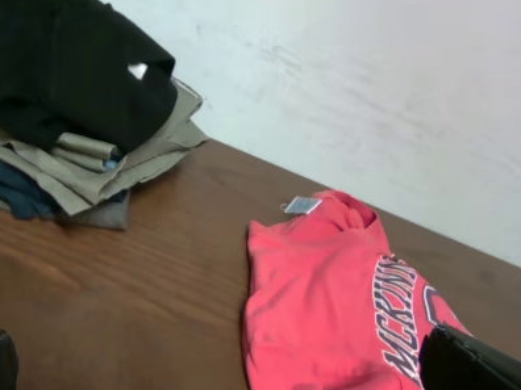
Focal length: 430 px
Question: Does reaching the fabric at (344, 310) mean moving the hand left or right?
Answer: With the gripper as reference, the fabric at (344, 310) sits to the right.

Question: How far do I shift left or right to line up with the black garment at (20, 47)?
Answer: The side-to-side move that centers the gripper on the black garment at (20, 47) is 0.154 m to the left.

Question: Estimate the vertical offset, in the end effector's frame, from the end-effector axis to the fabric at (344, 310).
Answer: The up/down offset of the fabric at (344, 310) from the tool axis, in gripper coordinates, is 0.185 m down.

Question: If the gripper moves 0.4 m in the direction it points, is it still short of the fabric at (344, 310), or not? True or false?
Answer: false

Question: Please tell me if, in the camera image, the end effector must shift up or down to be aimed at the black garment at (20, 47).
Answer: In this camera frame, the fingers aim at the black garment at (20, 47) once they move up.

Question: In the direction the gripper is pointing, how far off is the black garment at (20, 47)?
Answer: Depth-wise, along the approach, the black garment at (20, 47) lies in front of the fingers by 0.275 m.

